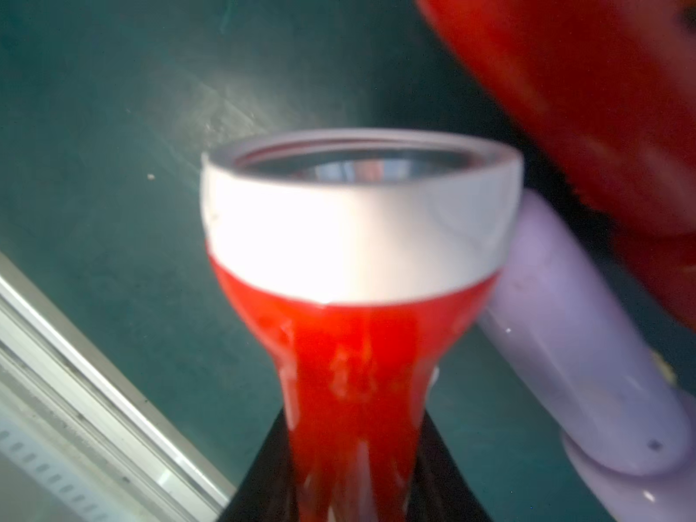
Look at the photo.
In this photo, of pixel x=166, y=76 and pixel x=299, y=504, the more distant one is pixel x=166, y=76.
Pixel x=680, y=201 is at a depth of 2.9 inches.
The camera is separated from pixel x=60, y=308 by 5.7 inches.
From pixel x=505, y=377 to pixel x=299, y=504 it is 4.1 inches.
Seen from the camera, pixel x=110, y=162 lies at a depth of 4.5 inches.
The scene depth at pixel x=505, y=377 is 5.2 inches.
